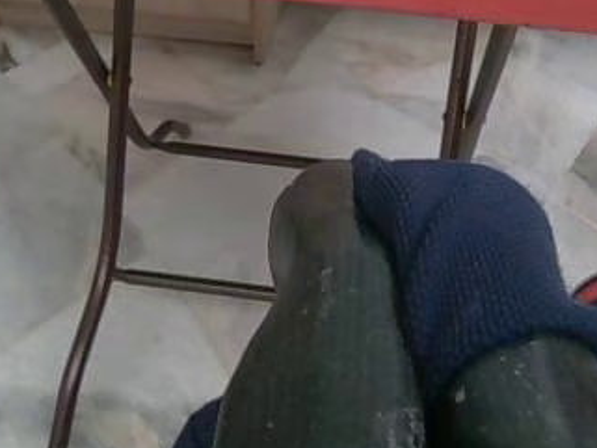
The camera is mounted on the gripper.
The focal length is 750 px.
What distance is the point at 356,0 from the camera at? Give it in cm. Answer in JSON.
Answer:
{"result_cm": 22.1}
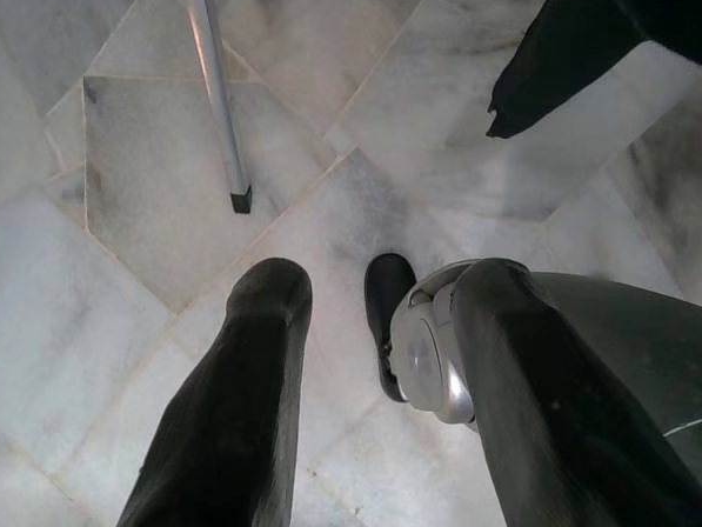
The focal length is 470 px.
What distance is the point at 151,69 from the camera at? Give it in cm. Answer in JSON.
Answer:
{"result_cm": 60.7}
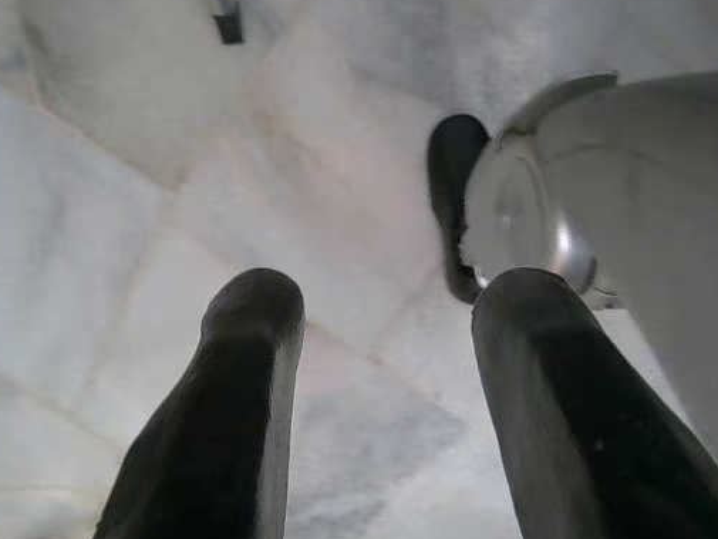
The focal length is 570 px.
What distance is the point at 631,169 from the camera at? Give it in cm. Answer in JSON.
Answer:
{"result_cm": 17.2}
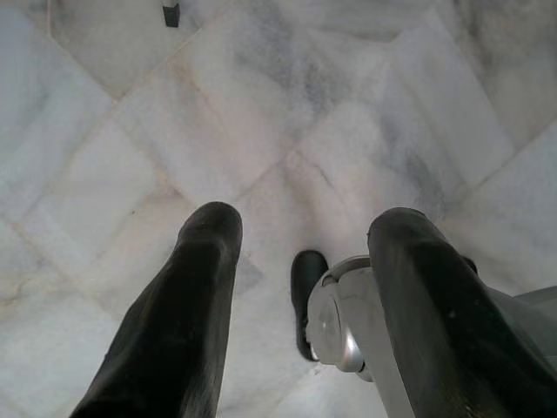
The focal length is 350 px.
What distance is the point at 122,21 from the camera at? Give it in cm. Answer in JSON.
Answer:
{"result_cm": 61.2}
